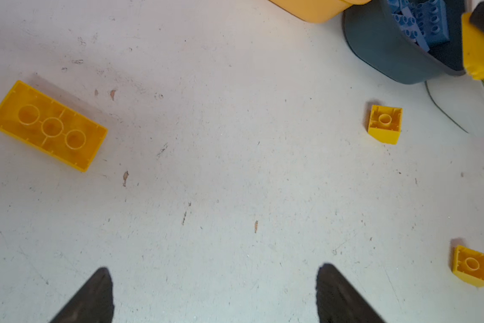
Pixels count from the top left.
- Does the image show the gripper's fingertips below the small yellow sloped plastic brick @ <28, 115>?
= yes
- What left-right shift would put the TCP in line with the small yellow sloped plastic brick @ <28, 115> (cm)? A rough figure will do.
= 12 left
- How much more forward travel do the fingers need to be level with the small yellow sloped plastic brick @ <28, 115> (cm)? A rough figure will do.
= 11
